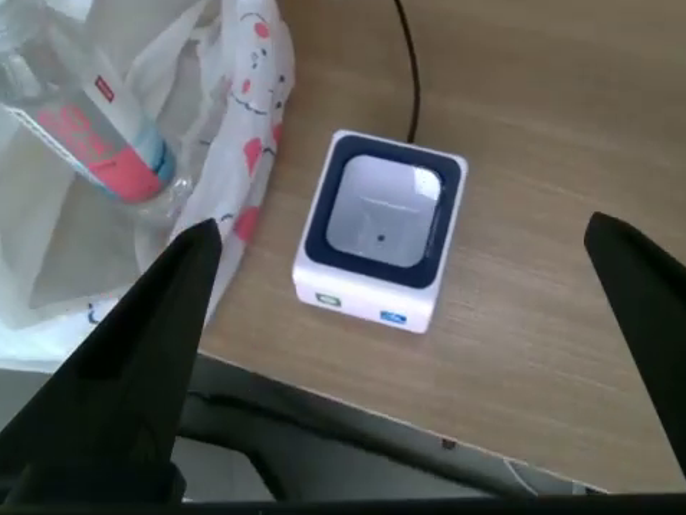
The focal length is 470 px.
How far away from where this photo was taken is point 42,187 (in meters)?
0.359

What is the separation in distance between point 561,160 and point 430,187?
0.490 ft

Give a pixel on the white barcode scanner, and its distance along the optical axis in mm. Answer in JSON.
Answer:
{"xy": [380, 229], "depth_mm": 299}

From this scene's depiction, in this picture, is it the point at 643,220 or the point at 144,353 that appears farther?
the point at 643,220

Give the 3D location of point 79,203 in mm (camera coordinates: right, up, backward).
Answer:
(-202, 42, -370)

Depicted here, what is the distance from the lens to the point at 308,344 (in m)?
0.336

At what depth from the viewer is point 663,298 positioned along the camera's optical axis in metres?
0.084

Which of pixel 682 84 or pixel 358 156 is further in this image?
pixel 682 84

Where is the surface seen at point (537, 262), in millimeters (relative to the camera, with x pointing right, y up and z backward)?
(147, -4, -349)

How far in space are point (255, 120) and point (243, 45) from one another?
0.199ft

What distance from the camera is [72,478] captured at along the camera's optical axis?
61 mm

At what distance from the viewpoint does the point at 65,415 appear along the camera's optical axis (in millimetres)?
68

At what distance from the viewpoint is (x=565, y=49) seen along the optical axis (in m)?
0.421

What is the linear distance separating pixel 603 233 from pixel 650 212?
1.028 feet

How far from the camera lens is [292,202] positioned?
376 millimetres

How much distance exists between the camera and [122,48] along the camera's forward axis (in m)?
0.390

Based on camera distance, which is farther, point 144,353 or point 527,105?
point 527,105

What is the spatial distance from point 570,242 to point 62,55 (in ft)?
1.124
